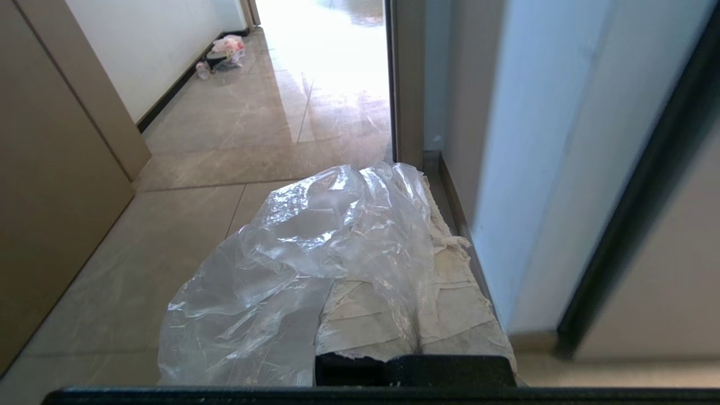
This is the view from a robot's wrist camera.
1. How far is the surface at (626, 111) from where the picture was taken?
About 41 centimeters.
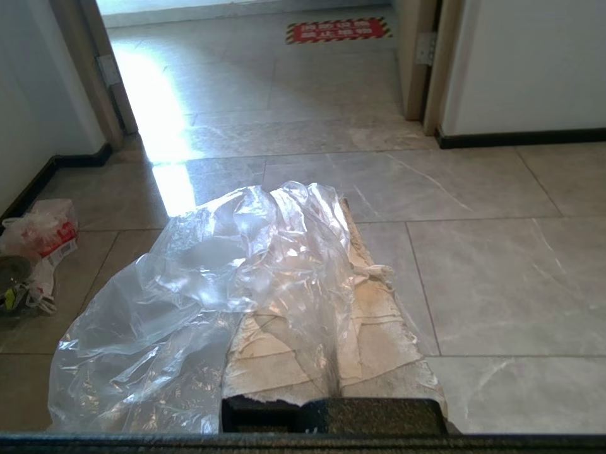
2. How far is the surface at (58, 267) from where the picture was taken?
About 105 centimeters.
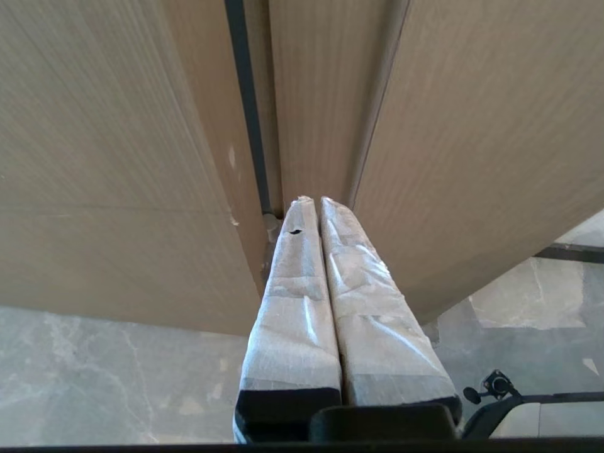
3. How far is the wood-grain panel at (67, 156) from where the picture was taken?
About 21 centimeters.
